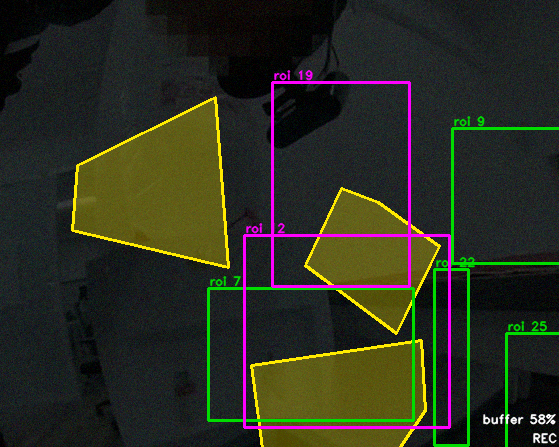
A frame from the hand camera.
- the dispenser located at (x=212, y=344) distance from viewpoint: 26.4 centimetres.
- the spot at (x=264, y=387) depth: 26.8 centimetres.
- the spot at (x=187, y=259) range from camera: 27.4 centimetres.
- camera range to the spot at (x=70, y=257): 220.8 centimetres.
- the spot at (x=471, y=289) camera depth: 14.9 centimetres.
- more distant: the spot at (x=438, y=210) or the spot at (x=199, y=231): The spot at (x=438, y=210).
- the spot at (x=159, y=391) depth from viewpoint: 23.3 centimetres.
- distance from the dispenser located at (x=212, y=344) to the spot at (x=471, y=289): 26.3 centimetres.
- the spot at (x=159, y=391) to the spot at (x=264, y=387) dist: 13.0 centimetres.
